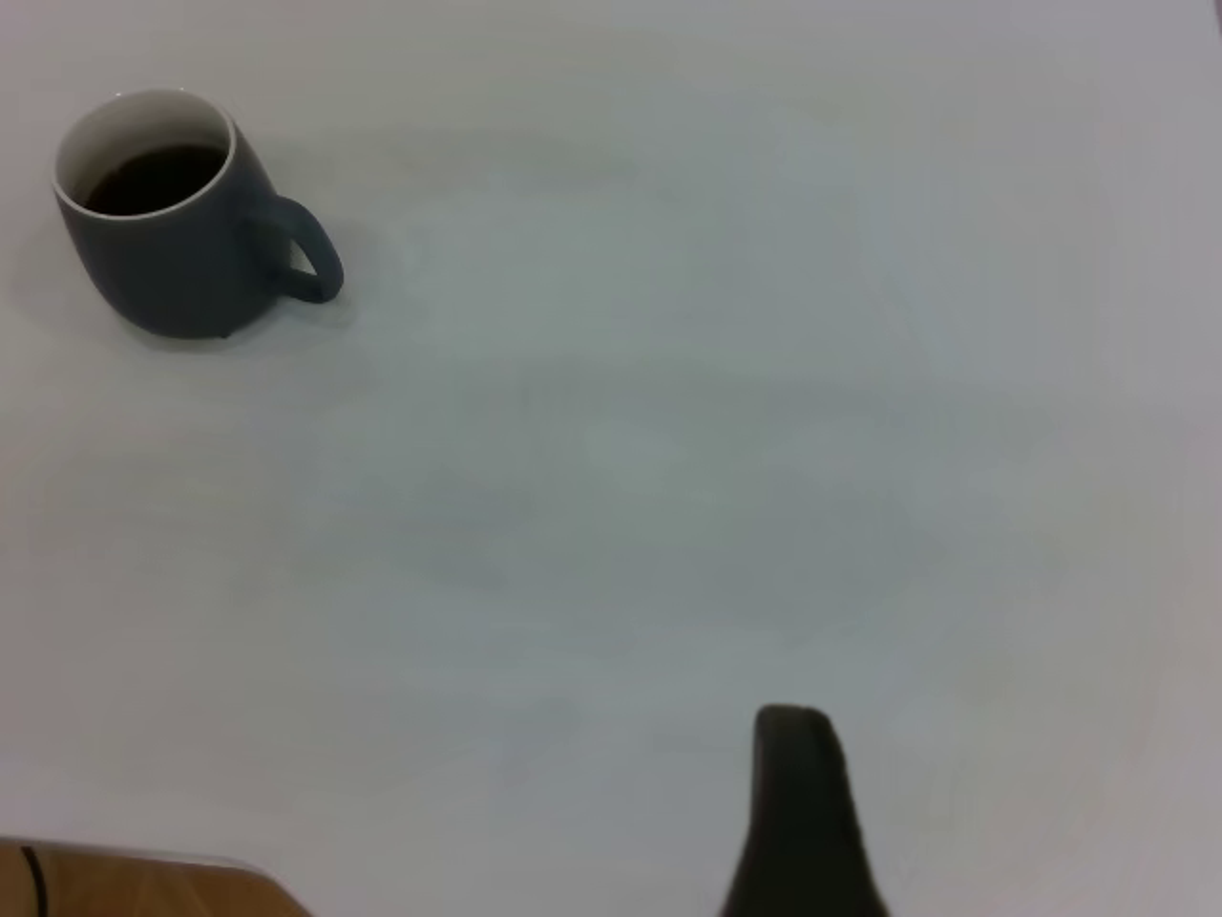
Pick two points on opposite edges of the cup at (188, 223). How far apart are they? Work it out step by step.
Actual size ≈ 10.0 cm
Edges: (104, 295), (260, 163)
Apparent size = sqrt((260 - 104)^2 + (295 - 163)^2) = 204 px
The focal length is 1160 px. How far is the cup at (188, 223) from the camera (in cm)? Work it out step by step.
Depth = focal length * actual size / apparent size = 1160 * 10.0 / 204 = 56.9 cm
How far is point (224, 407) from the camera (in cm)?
55.4
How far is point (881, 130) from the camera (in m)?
0.648
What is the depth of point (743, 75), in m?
0.669
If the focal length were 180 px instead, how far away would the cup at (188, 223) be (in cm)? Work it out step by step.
Depth = focal length * actual size / apparent size = 180 * 10.0 / 204 = 8.8 cm
